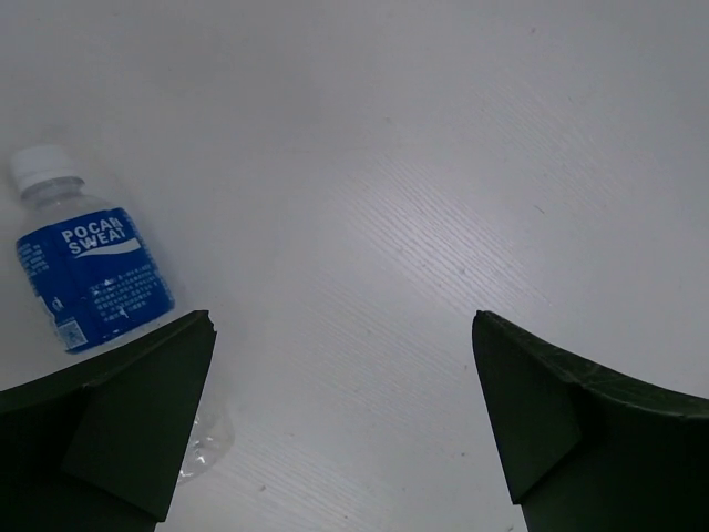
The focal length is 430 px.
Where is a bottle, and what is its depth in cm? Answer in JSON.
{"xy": [100, 287], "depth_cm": 23.0}
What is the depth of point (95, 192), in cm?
28.0
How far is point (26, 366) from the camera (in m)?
0.275
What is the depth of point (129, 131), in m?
0.283
